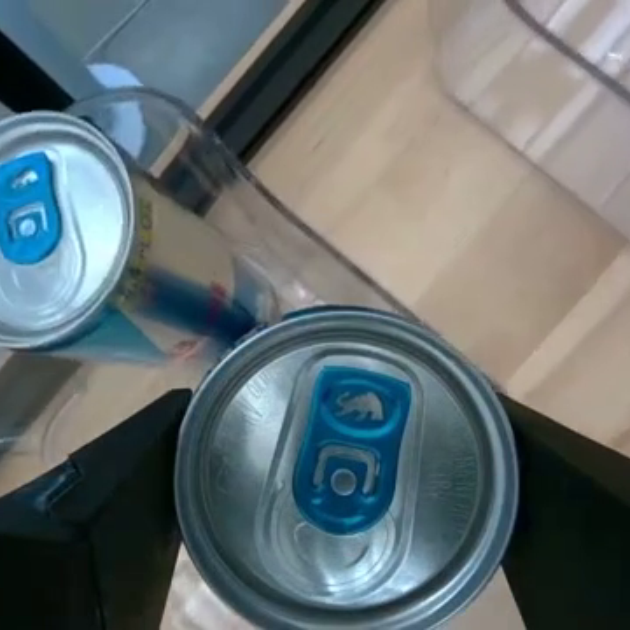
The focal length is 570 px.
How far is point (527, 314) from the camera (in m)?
0.22
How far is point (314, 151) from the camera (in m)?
0.25
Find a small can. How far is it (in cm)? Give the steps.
Location: (347, 471)
Edges: (177, 469), (517, 469)
Size in the image = 517 − 177 = 340 px
Physical size ≈ 5.0 cm
Depth = focal length × physical size / size in the image = 570 × 5.0 / 340 = 8.4 cm
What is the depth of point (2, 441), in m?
0.26
